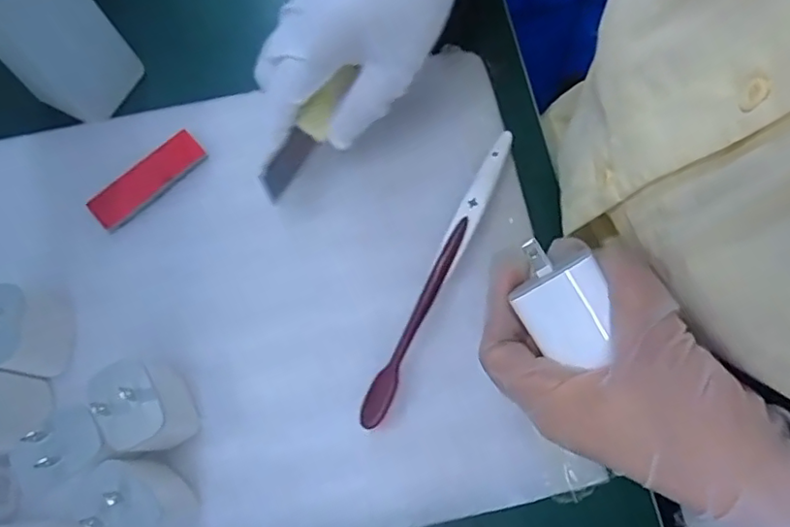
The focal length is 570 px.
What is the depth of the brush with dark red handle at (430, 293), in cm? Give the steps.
Opposite edges: (511, 133), (364, 429)
True span ≈ 18.4 cm
Apparent span = √((511 − 364)² + (429 − 133)²) = 330 px
Depth = focal length × true span ÷ apparent span = 570 × 18.4 ÷ 330 = 31.8 cm
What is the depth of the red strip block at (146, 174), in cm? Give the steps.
Opposite edges: (97, 220), (197, 141)
True span ≈ 7.7 cm
Apparent span = √((197 − 97)² + (220 − 141)²) = 127 px
Depth = focal length × true span ÷ apparent span = 570 × 7.7 ÷ 127 = 34.6 cm
